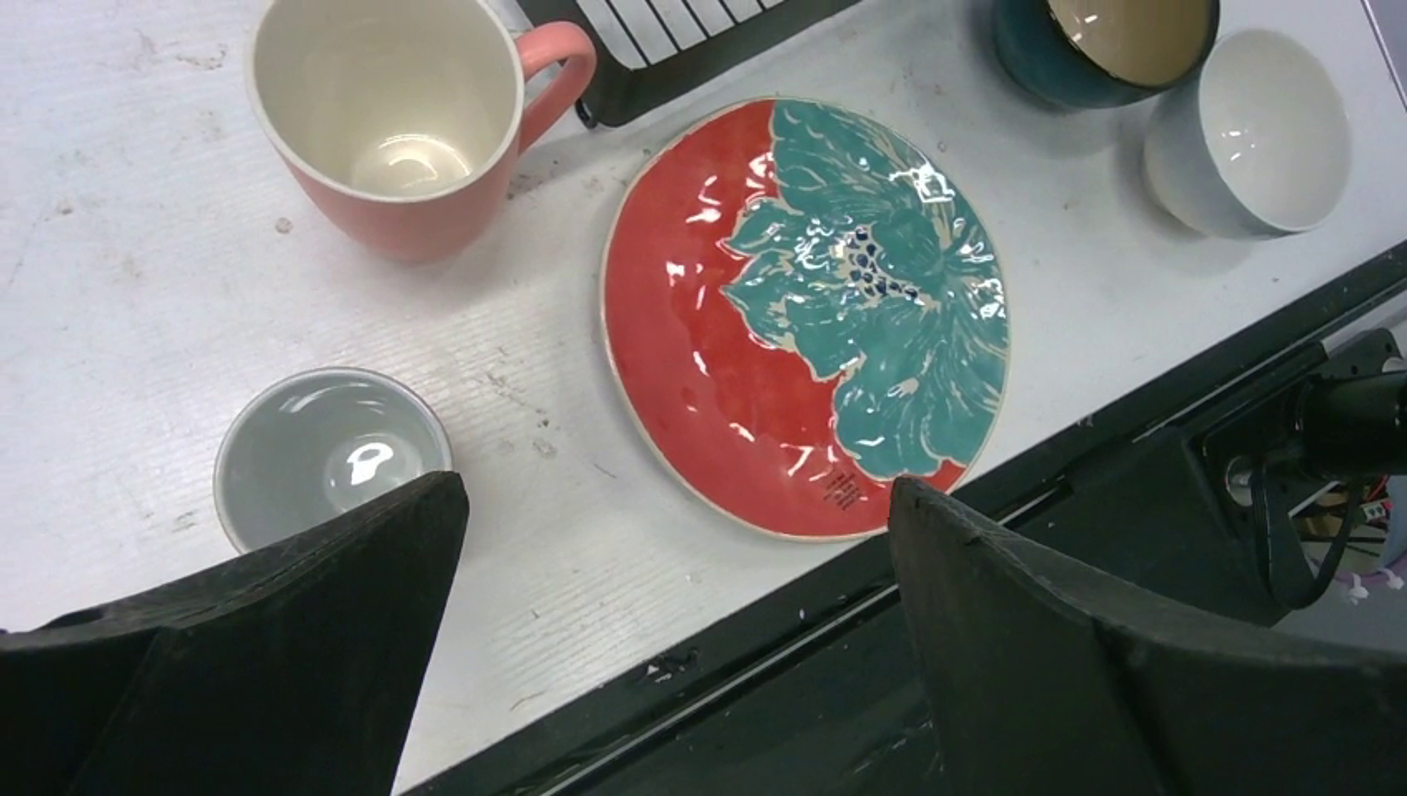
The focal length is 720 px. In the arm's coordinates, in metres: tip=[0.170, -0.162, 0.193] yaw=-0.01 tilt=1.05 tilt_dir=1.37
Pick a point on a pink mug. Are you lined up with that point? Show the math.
Pink mug: at (389, 78)
Spot straight below the gripper: (564, 494)
Error right in the image ≈ -0.079 m
Error up in the image ≈ 0.155 m
Image right, in the arm's axes = (cos(yaw), sin(yaw)) = (cos(-0.01), sin(-0.01)) = (1.000, -0.010)
Image up, in the arm's axes = (-sin(yaw), cos(yaw)) = (0.010, 1.000)
Move = error right · image right + error up · image up = -0.079 · (1.000, -0.010) + 0.155 · (0.010, 1.000) = (-0.077, 0.156) m
New position = tip + move = (0.170, -0.162) + (-0.077, 0.156) = (0.093, -0.006) m
Distance to move = √((-0.077)² + 0.156²) = 0.174 m
Lined up (within 0.02 m)? 0.174 ≥ 0.02, so no
